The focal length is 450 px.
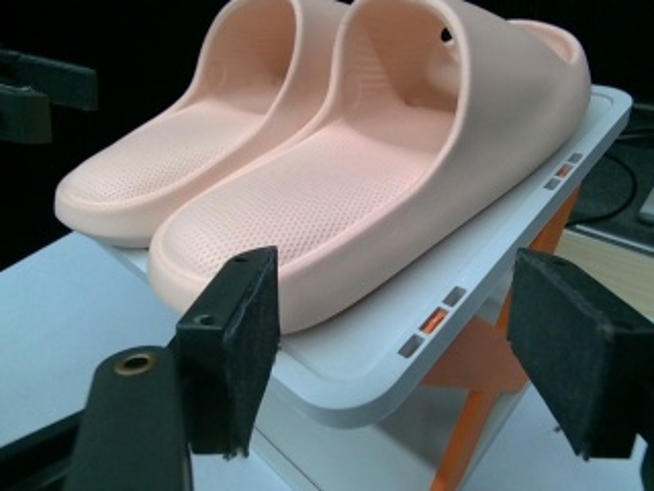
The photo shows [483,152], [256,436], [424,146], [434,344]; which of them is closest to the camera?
[434,344]

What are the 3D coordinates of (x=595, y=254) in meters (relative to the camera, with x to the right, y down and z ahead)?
(0.260, 0.009, 0.415)

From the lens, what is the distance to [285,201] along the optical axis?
171 millimetres

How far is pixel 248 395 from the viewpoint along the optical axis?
0.078 m

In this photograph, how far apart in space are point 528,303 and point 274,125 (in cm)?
17.6

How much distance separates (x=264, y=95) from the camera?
1.000 ft

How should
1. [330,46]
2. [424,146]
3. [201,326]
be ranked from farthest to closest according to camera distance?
[330,46] → [424,146] → [201,326]

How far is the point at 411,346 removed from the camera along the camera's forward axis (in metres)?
0.145

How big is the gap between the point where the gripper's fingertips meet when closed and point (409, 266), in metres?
0.066

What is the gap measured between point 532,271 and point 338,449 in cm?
24.5

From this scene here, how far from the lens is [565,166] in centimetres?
20.5

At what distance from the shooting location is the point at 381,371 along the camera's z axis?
0.460ft

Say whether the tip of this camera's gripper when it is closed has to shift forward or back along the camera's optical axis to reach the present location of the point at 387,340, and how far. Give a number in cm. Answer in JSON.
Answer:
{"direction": "forward", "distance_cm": 3.8}

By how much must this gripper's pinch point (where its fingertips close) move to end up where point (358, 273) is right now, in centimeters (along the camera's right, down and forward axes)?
(-0.4, 0.3, 4.4)

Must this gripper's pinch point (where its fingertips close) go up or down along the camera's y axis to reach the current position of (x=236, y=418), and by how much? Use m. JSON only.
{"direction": "down", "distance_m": 0.021}

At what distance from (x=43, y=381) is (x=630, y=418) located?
45.9 cm

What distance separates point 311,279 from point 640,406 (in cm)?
9.9

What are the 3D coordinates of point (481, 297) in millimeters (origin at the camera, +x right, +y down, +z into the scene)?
(58, 20, 164)

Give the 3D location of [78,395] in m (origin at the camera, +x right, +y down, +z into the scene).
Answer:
(-0.209, 0.127, 0.384)

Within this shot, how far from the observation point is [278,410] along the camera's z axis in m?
0.325

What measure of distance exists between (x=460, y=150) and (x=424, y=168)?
1.7 cm

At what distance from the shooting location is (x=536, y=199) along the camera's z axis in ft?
0.624

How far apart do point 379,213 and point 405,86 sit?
12.7 cm

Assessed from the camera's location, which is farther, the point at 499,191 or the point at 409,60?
the point at 409,60

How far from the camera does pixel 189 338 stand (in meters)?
0.068

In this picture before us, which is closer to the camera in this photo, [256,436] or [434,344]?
[434,344]

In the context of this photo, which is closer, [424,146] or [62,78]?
[424,146]
